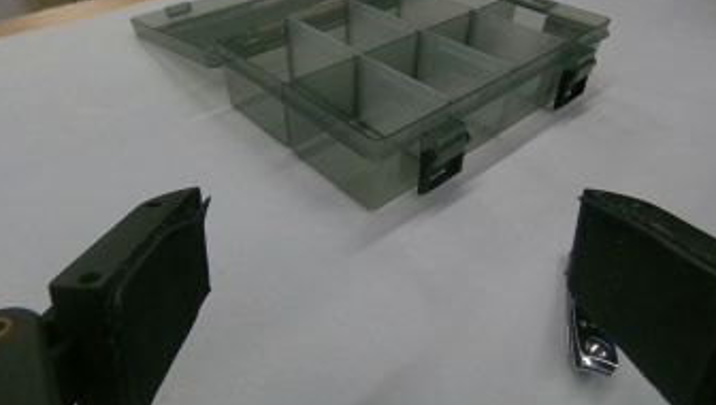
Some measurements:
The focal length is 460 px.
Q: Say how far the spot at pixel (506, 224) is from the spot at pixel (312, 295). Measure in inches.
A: approx. 3.7 inches
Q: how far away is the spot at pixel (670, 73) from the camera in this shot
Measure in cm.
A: approx. 32.2 centimeters
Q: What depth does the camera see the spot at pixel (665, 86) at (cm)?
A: approx. 30.9 centimeters
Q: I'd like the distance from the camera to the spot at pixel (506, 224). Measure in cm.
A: approx. 21.1 centimeters
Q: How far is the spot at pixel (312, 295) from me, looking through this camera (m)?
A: approx. 0.180 meters
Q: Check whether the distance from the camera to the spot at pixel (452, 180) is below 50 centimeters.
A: yes
